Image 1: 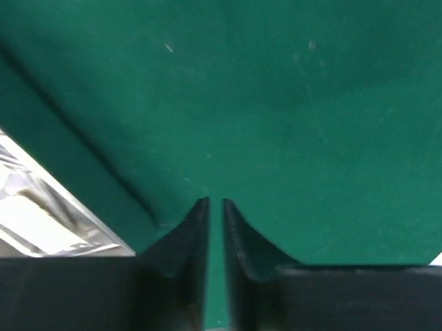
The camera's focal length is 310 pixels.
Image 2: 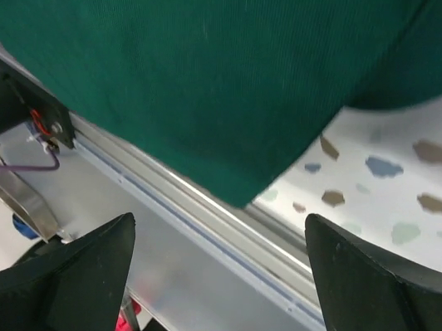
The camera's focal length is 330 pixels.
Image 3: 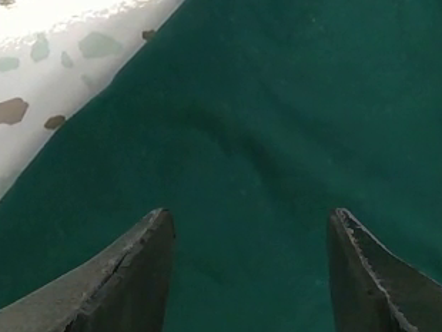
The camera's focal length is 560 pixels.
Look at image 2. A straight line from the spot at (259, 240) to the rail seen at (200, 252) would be 11.4 centimeters long.
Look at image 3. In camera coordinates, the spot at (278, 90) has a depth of 28.7 centimeters.
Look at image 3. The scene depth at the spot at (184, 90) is 27.0 centimeters.
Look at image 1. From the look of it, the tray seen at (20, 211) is 23.9 centimeters from the camera.
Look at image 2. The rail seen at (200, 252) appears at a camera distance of 37.6 centimeters.
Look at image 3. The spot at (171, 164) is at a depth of 26.7 centimeters.
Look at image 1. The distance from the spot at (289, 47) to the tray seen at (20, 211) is 22.8 centimeters.
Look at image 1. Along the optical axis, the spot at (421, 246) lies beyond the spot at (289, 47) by 9.2 centimeters.
